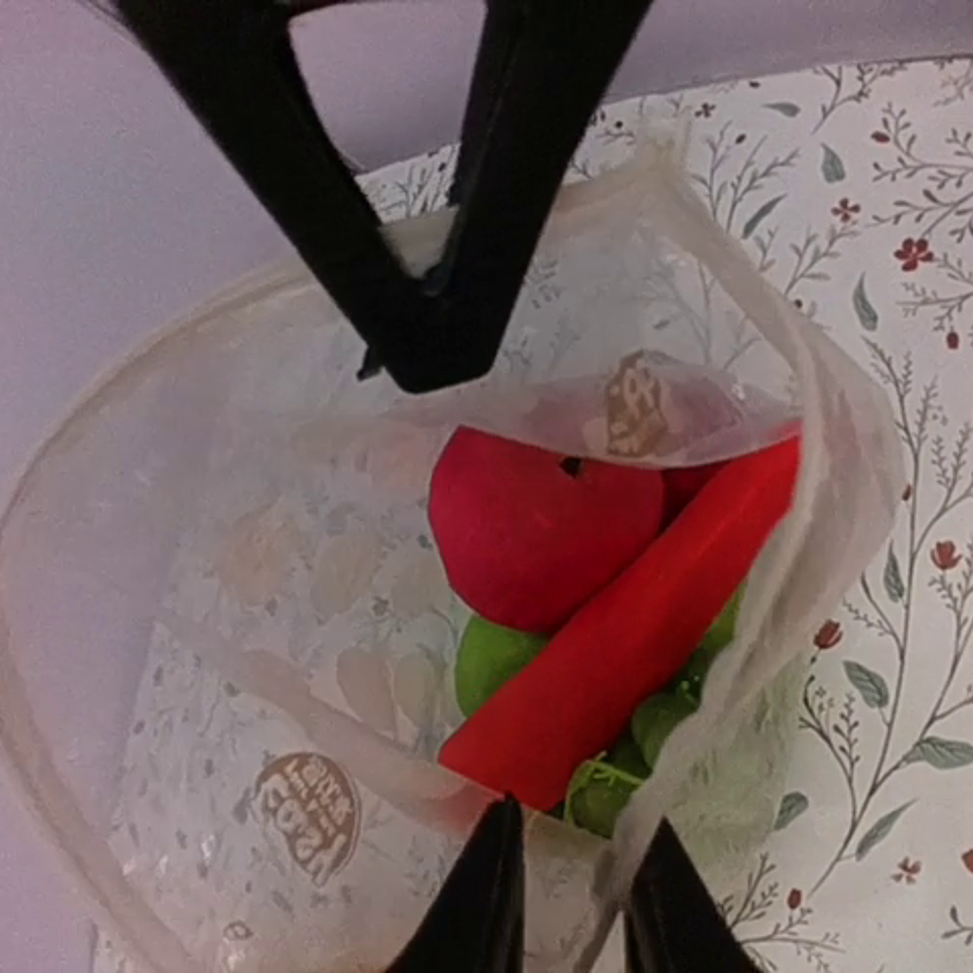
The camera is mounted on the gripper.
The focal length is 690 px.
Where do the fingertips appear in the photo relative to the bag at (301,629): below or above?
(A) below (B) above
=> A
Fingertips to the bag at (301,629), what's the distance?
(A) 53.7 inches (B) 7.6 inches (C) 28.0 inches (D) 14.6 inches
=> D
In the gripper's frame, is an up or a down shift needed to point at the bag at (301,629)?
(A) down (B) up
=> A
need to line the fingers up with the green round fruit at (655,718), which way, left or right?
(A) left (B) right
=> B
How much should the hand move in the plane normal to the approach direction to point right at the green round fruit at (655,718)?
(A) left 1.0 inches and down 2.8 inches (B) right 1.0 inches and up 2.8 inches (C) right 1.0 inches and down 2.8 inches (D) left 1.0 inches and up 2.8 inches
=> C
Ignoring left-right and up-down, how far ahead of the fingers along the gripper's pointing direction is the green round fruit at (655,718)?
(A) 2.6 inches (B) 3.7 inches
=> B
